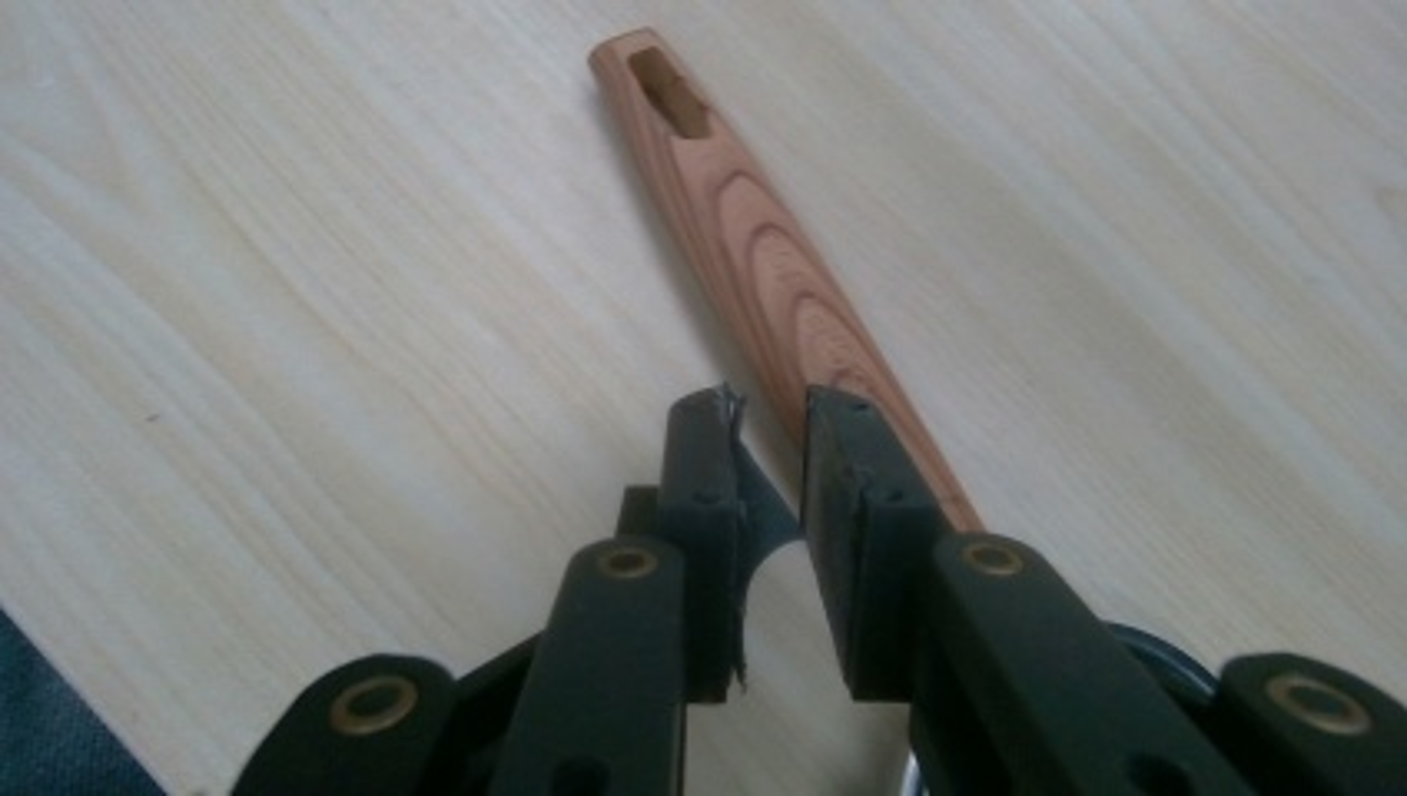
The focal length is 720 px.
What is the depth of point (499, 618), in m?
0.132
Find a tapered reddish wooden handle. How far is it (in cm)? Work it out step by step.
Position in the image: (771, 276)
Edges: (726, 324), (825, 263)
Apparent span = sqrt((825 - 726)**2 + (324 - 263)**2) = 116 px
Actual span ~ 2.2 cm
Distance from the camera = focal length * actual span / apparent span = 720 * 2.2 / 116 = 13.7 cm
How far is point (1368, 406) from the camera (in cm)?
14.9
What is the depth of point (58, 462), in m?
0.131
